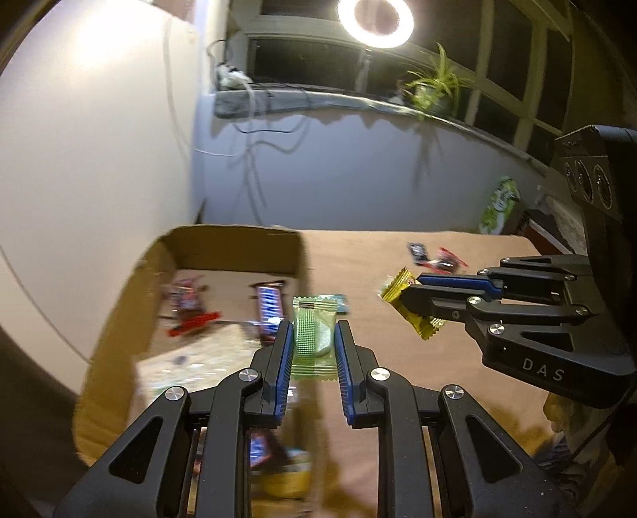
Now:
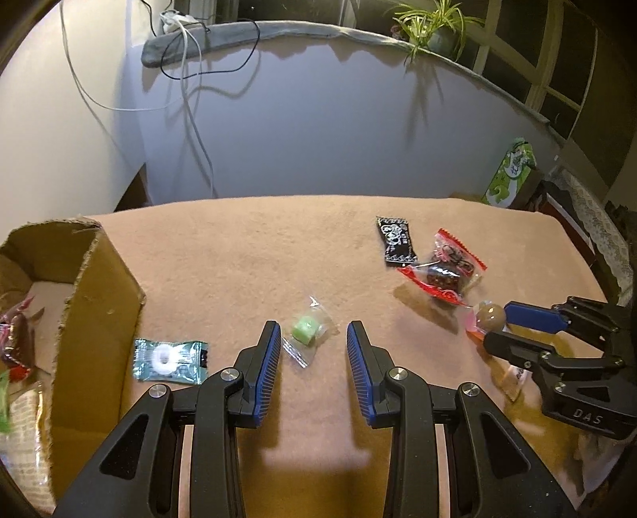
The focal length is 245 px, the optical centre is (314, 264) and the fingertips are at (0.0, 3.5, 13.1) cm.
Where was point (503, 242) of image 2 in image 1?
[478, 254]
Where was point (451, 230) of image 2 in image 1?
[447, 249]
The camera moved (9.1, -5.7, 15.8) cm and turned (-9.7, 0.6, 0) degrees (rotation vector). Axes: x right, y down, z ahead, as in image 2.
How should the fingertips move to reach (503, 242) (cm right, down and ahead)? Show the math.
Same point in image 1: (478, 254)
Lens distortion: too large to triangulate
Estimated depth ≈ 21.3 cm
Right of the camera ≈ 21.1 cm
Down from the camera ≈ -2.4 cm
From the fingertips = (right, down, depth) - fingertips = (21.1, -2.4, 21.3) - (0.0, 3.5, 13.1) = (21.1, -5.9, 8.2) cm
Between the fingers? no
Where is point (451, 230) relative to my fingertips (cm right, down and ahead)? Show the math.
Same point in image 1: (447, 249)
Lens distortion: large, but it mostly cancels out here
Corrected for the turn = (447, 249) rotated by (9.7, -0.6, 0) degrees = (447, 207)
Parallax in y = 207 - 230 = -23 px
Pixels from centre = 207 - 264 = -57 px
Depth = (focal length * move down - pixels from centre * move ahead) / parallax = (245 * (-5.7) - (-57) * 15.8) / (-23) = (-1396.5 - (-900.6)) / (-23) = -495.9 / (-23) = 21.6 cm
Right of the camera ≈ 13.7 cm
Down from the camera ≈ -3.4 cm
From the fingertips = (right, down, depth) - fingertips = (13.7, -3.4, 21.6) - (0.0, 3.5, 13.1) = (13.7, -6.9, 8.5) cm
Between the fingers? no
